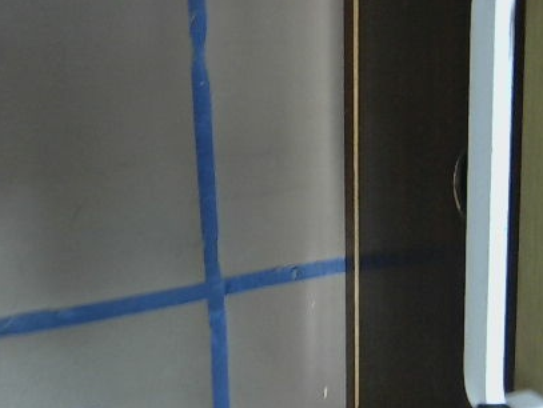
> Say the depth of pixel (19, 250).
Estimated at 30.2 centimetres.
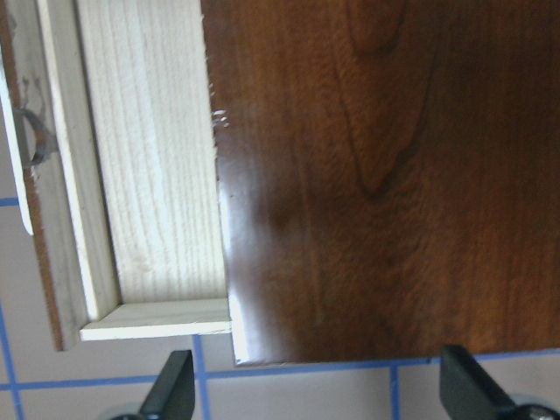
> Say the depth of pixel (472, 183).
Estimated at 26.3 centimetres.
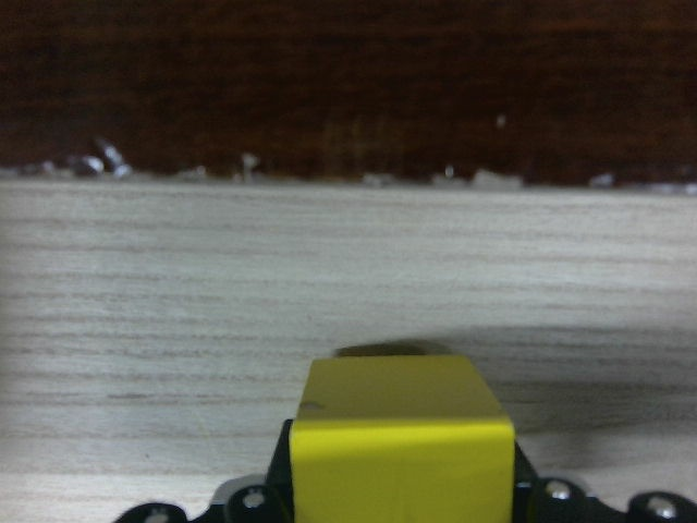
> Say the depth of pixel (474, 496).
Estimated at 11.8 centimetres.
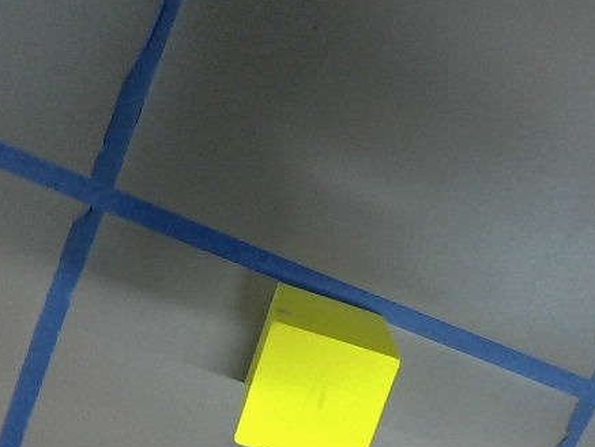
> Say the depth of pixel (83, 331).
Estimated at 27.7 centimetres.
